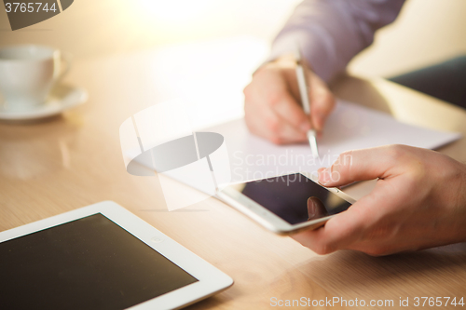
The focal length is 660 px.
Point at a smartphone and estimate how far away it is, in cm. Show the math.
Position in the image: (286, 202)
Endpoints: (218, 197), (349, 206)
Apparent size = sqrt((349 - 218)**2 + (206 - 197)**2) = 131 px
Physical size ~ 9.9 cm
Distance from the camera = focal length * physical size / apparent size = 660 * 9.9 / 131 = 49.9 cm
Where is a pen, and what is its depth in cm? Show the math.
Position in the image: (306, 100)
Endpoints: (296, 47), (315, 156)
Apparent size = sqrt((315 - 296)**2 + (156 - 47)**2) = 111 px
Physical size ~ 12.4 cm
Distance from the camera = focal length * physical size / apparent size = 660 * 12.4 / 111 = 73.7 cm
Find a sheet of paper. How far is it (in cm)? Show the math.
Position in the image: (330, 142)
Endpoints: (131, 156), (459, 134)
Apparent size = sqrt((459 - 131)**2 + (156 - 134)**2) = 329 px
Physical size ~ 34.0 cm
Distance from the camera = focal length * physical size / apparent size = 660 * 34.0 / 329 = 68.2 cm
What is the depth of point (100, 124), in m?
0.75
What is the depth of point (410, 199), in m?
0.50
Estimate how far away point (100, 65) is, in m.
0.96
